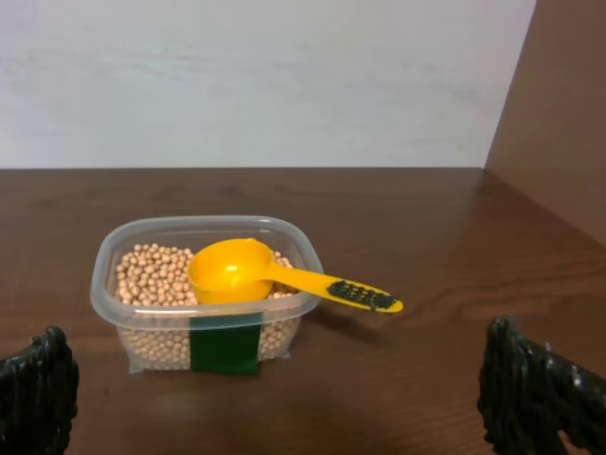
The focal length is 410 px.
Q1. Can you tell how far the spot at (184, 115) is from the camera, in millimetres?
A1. 553 mm or so.

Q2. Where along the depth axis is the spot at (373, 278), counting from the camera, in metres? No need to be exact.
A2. Its depth is about 0.42 m.

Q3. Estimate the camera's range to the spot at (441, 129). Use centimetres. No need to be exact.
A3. The spot at (441, 129) sits about 69 cm away.

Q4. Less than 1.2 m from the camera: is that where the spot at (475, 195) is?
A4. yes

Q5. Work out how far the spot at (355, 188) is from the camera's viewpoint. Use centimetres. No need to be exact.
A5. The camera is 60 cm from the spot at (355, 188).

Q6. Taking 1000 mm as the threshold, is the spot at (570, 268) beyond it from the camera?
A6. no

